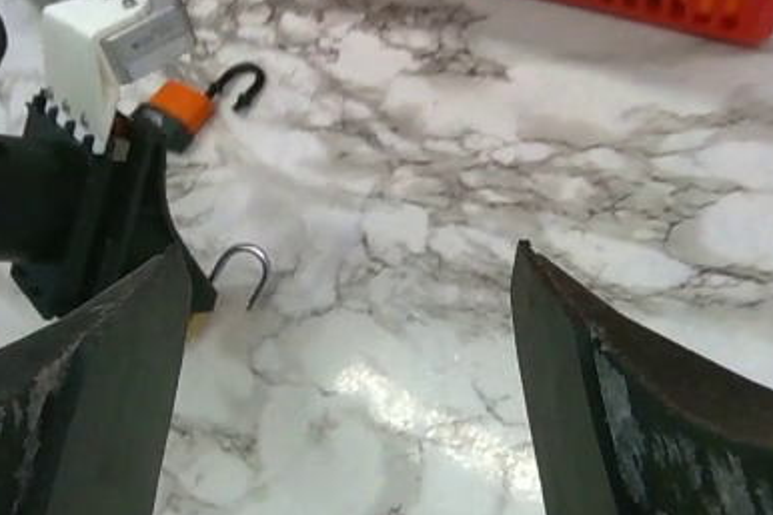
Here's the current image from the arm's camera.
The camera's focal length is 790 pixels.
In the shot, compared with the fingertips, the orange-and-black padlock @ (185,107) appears higher.
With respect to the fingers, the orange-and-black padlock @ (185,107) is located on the left.
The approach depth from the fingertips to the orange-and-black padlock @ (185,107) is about 11.6 in.
